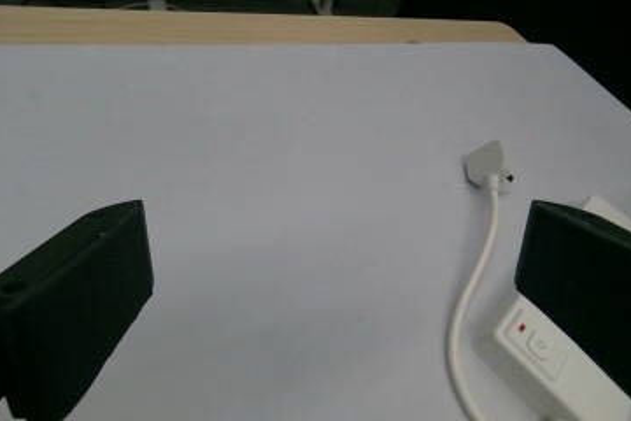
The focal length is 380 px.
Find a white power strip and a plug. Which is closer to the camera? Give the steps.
White power strip: pixel (526, 348), depth: about 23.6 cm
Plug: pixel (484, 162), depth: about 34.7 cm
Comparison: 23.6 < 34.7
Closer to the camera: white power strip
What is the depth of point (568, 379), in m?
0.232
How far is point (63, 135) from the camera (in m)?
0.268
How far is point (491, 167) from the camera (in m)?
0.338
